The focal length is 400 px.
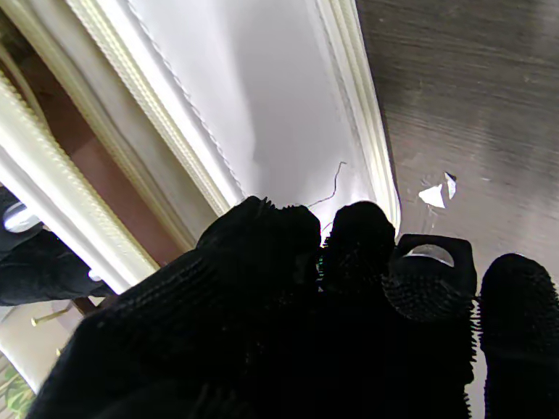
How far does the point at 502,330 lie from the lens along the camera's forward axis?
0.324ft

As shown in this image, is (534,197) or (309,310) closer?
(309,310)

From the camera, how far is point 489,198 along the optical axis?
0.151 metres

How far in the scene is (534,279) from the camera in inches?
3.94

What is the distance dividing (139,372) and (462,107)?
0.123 m

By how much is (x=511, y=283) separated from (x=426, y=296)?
0.028 meters

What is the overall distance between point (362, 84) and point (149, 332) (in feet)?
0.385

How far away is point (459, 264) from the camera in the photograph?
9.4 cm

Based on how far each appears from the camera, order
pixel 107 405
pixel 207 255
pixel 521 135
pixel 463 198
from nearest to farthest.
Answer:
pixel 107 405
pixel 207 255
pixel 521 135
pixel 463 198

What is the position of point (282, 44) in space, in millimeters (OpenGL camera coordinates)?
(1, 55, -133)

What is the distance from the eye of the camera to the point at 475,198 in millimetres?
157

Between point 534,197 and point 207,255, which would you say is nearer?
point 207,255

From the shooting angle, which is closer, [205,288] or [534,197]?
[205,288]

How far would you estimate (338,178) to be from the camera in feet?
0.546

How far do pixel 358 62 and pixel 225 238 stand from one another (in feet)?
0.300

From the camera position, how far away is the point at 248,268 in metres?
0.080

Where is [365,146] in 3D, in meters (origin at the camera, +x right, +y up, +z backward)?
(0.036, 0.026, -0.162)

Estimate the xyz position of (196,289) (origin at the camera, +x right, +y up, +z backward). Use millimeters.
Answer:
(-15, -14, -71)

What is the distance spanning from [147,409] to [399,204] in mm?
164

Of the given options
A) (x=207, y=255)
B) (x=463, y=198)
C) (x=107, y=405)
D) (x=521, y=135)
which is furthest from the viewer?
(x=463, y=198)

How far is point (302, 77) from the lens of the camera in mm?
141

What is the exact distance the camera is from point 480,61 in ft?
0.376
